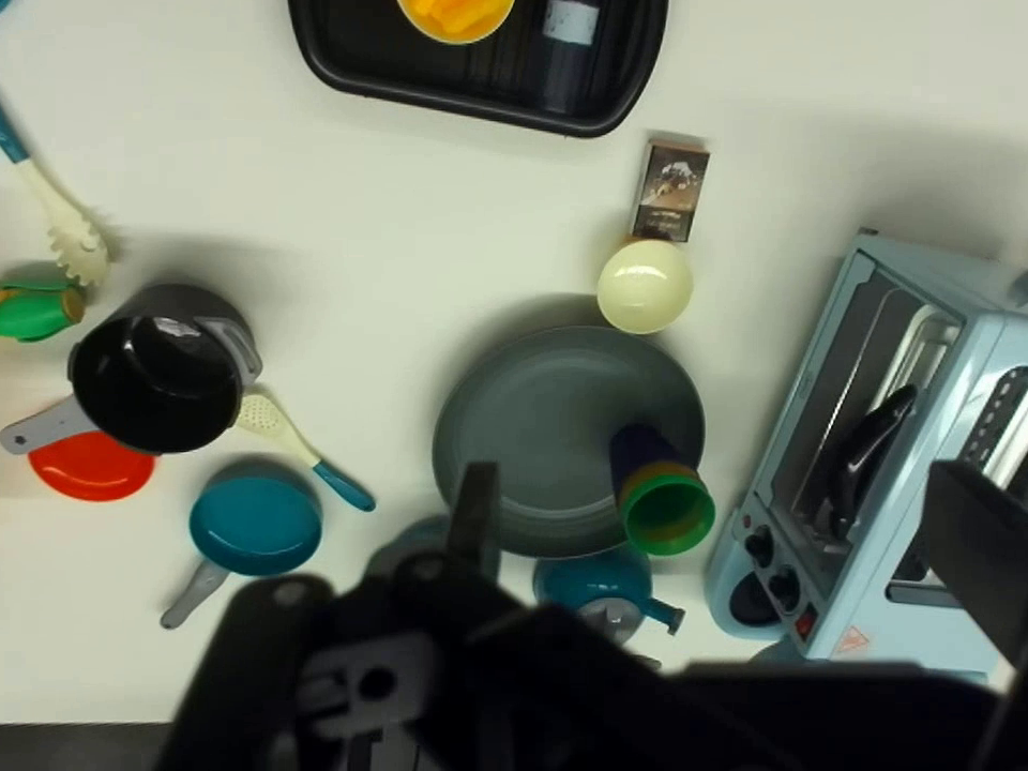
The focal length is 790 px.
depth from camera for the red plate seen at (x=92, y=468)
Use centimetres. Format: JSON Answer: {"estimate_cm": 67.5}
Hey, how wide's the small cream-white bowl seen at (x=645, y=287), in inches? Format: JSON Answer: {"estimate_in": 3.2}
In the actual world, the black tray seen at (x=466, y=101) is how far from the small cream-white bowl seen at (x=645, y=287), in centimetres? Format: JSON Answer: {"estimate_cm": 20.7}
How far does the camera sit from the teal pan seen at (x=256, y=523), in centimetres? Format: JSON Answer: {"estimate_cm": 72.3}
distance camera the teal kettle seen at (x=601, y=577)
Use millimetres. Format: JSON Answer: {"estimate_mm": 762}
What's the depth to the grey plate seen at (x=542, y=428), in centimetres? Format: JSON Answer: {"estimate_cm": 73.0}
